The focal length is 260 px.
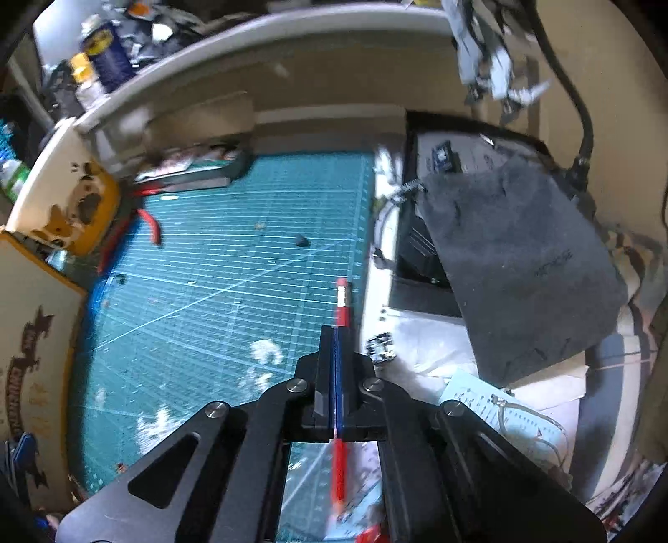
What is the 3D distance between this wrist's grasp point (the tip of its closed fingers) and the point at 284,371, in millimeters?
48

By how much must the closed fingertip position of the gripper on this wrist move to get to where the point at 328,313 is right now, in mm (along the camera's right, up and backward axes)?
(-3, 7, -37)

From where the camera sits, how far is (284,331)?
0.540ft

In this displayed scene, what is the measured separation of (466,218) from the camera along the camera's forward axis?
0.359 ft

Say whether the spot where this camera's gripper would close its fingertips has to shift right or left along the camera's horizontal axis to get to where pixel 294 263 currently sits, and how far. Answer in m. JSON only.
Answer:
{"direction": "left", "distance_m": 0.028}

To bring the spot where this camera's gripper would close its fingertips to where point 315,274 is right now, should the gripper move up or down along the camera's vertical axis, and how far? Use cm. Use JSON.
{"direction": "up", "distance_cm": 3.3}

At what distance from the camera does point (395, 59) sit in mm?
191

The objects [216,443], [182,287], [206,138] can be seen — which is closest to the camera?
[216,443]

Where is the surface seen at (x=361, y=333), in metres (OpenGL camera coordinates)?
(0.018, -0.040, -0.157)

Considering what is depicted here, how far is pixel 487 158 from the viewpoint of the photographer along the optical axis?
15.1 centimetres

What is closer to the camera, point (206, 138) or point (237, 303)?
point (237, 303)

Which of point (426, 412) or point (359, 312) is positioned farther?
point (359, 312)

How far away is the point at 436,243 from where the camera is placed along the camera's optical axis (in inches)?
4.25

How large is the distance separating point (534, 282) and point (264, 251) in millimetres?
180

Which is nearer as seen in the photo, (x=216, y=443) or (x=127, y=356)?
(x=216, y=443)

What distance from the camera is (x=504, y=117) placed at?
0.110 m

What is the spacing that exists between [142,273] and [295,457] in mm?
215

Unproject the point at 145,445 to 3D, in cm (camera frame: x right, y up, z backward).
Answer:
(-15.2, -14.4, -13.1)

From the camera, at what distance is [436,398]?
0.123 metres

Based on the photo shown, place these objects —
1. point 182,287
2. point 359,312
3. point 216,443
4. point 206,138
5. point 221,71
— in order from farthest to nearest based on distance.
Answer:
point 206,138 > point 221,71 > point 182,287 > point 359,312 > point 216,443

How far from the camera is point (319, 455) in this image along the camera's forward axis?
12.3 centimetres

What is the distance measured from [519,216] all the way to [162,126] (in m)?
0.420

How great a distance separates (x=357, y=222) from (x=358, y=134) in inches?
4.44

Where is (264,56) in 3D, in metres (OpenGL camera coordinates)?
(-0.075, 0.234, -0.206)

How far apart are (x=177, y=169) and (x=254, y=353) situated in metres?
0.237

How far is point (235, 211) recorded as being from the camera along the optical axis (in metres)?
0.220

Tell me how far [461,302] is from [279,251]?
0.134 m
